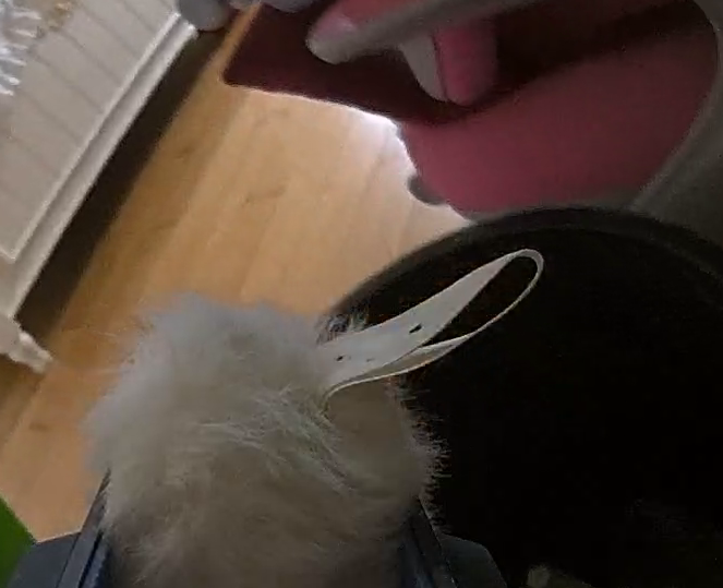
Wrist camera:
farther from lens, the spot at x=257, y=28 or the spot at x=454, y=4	the spot at x=257, y=28
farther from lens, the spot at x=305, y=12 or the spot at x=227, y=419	the spot at x=305, y=12
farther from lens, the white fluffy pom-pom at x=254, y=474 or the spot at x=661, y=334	the spot at x=661, y=334
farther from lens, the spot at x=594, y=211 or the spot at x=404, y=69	the spot at x=404, y=69
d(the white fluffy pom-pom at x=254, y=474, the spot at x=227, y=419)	0.9 cm
